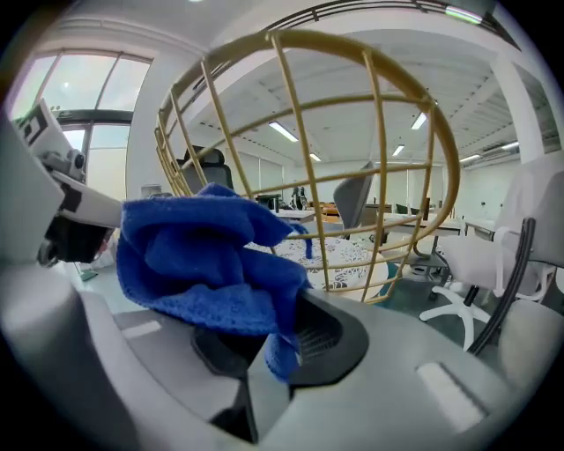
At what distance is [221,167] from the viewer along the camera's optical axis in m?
1.066

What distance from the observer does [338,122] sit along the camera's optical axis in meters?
2.747

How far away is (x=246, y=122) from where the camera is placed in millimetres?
2783

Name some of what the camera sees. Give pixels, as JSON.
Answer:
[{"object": "blue cloth", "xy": [212, 265]}]

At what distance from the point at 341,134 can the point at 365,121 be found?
888 millimetres

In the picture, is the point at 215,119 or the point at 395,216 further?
the point at 215,119

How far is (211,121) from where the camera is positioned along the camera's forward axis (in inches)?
98.00

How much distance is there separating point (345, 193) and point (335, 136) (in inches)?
161.25

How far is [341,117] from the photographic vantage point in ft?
8.204

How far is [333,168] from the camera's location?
4.935 m

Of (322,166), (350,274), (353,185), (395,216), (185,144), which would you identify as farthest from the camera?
(322,166)

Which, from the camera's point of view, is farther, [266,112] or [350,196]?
[266,112]

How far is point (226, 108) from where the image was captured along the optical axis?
2.119 m

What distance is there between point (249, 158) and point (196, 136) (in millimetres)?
1880

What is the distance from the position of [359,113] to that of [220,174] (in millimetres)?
3214

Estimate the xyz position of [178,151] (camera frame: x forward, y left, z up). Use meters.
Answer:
(2.324, 2.372, 1.608)

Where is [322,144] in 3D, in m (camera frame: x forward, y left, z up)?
(4.145, -1.352, 2.762)

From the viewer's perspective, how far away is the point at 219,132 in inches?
120.00
